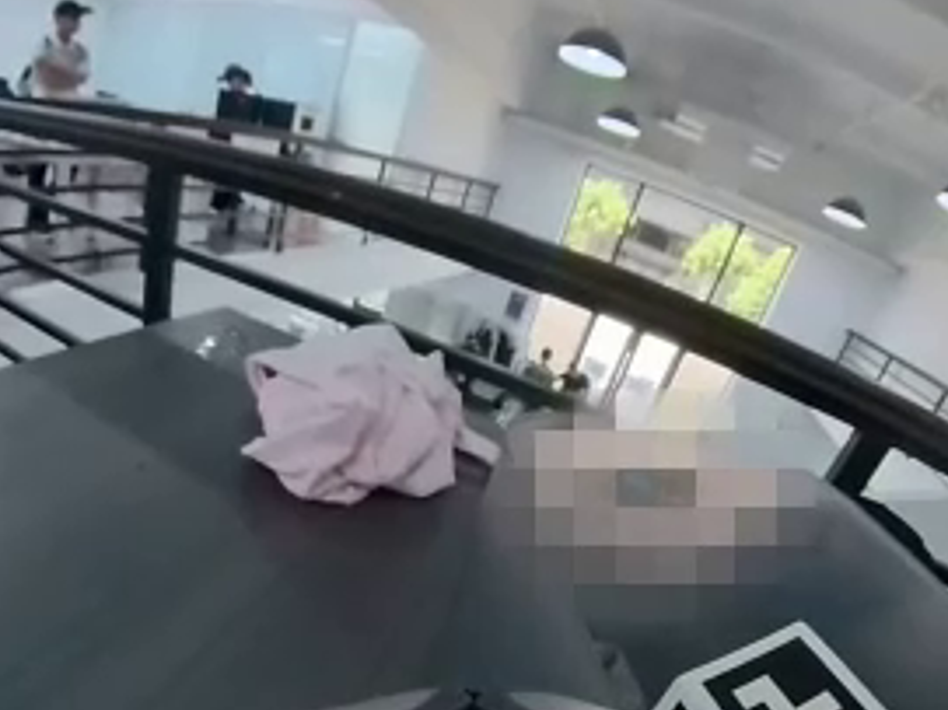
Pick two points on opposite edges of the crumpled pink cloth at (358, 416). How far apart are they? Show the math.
Physical span ≈ 24.1 cm
Edges: (261, 430), (458, 402)
Apparent span = √((458 - 261)² + (430 - 402)²) = 199 px
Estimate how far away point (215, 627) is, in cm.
36.1
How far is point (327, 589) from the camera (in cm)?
42.9
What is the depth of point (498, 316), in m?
8.268
